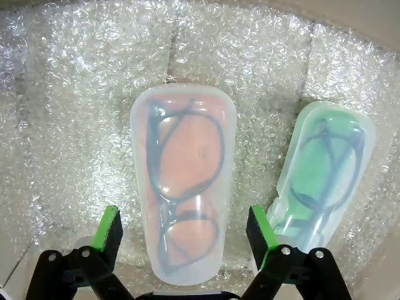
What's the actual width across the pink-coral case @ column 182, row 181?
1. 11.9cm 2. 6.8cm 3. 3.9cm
2
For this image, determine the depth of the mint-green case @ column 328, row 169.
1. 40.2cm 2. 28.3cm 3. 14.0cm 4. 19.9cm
3
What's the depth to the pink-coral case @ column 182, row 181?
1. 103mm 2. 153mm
2
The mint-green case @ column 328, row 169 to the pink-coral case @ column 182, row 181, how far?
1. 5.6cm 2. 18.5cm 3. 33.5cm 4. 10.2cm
4
